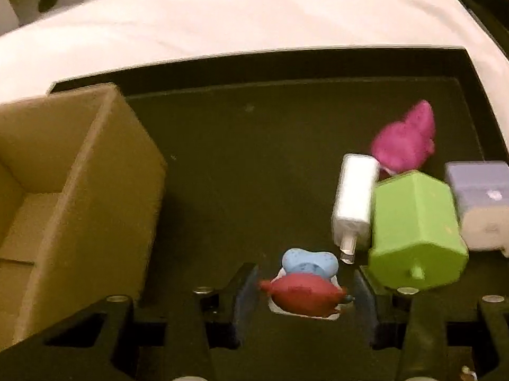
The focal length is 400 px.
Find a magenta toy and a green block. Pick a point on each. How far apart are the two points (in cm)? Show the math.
Magenta toy: at (402, 145), depth ≈ 24.9 cm
Green block: at (417, 243), depth ≈ 19.0 cm
Gap in the image plane ≈ 5.4 cm
Depth gap = 24.9 − 19.0 = 5.9 cm
Total distance = √(gap in the image plane² + depth gap²) = √(5.4² + 5.9²) = 8.0 cm
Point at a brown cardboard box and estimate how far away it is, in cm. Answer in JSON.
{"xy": [35, 214], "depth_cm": 27.1}
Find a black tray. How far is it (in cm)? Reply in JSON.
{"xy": [252, 133], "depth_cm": 31.9}
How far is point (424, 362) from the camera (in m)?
0.063
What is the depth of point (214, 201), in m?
0.282
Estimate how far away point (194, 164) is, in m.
0.305
